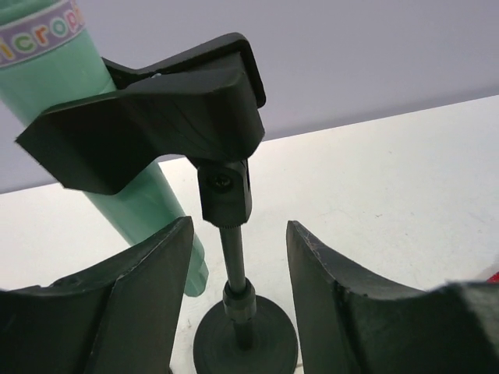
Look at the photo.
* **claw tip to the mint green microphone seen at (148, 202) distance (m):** 0.04
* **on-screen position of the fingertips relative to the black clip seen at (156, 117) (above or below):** below
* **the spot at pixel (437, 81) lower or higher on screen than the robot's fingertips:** higher
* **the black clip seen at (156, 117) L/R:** left
